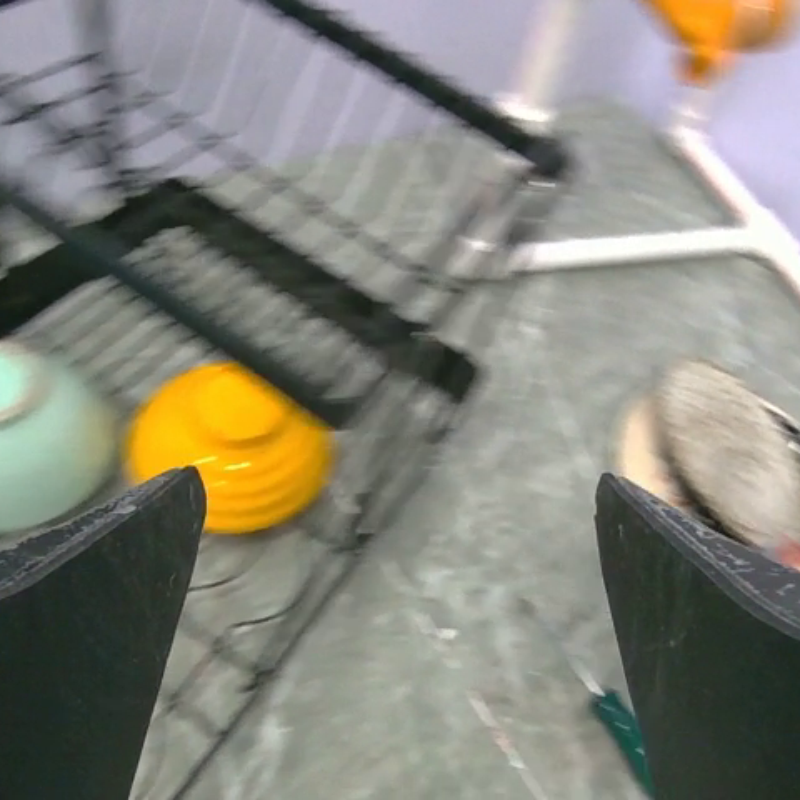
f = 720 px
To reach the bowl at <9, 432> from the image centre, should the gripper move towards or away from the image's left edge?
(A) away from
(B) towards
B
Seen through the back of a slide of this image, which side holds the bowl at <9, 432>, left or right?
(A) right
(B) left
A
